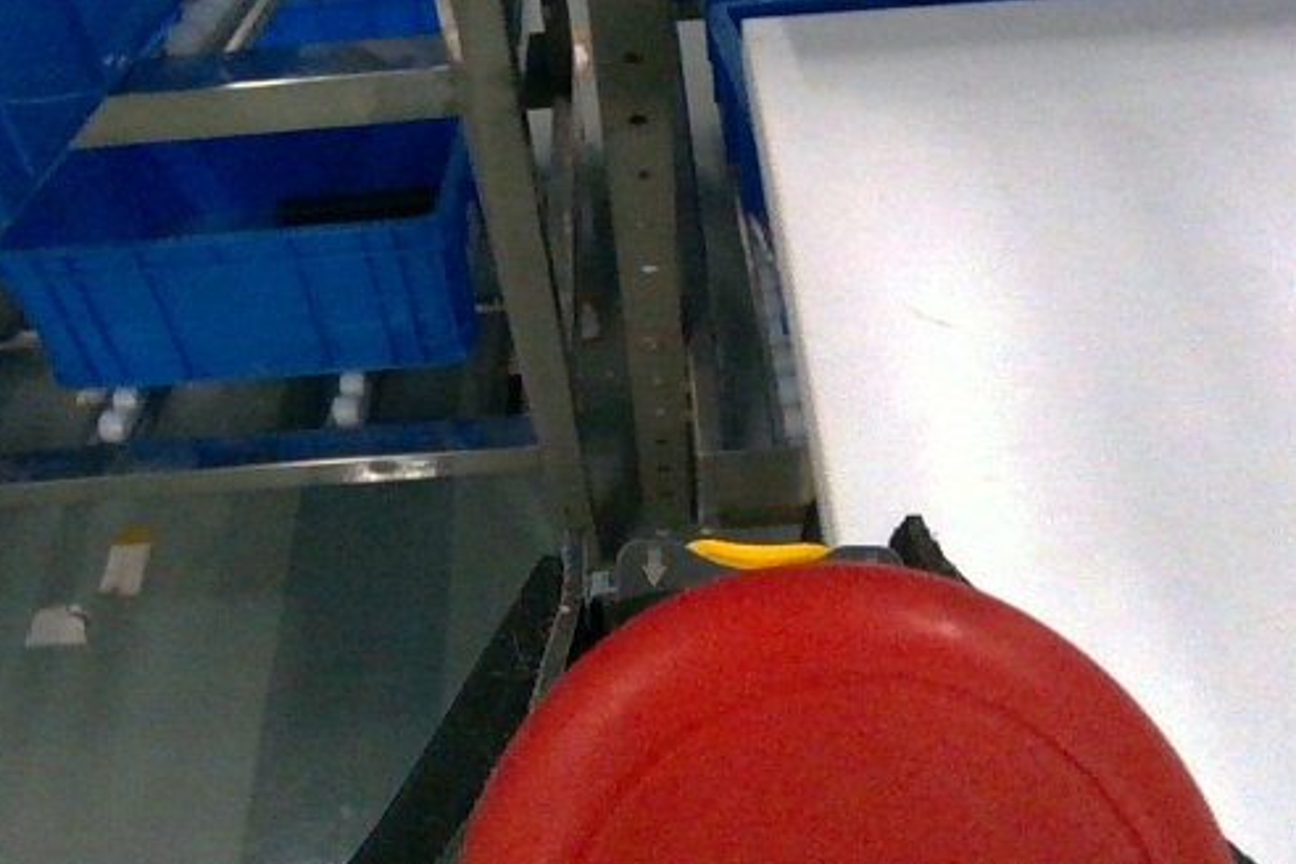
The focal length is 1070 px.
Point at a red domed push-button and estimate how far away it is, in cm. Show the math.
Pixel: (833, 762)
Endpoints: (501, 765), (1181, 765)
Apparent size = 1181 − 501 = 680 px
Actual size ≈ 4.0 cm
Depth = focal length × actual size / apparent size = 1070 × 4.0 / 680 = 6.3 cm
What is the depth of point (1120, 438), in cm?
37.3
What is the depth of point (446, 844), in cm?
6.4
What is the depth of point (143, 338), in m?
0.989
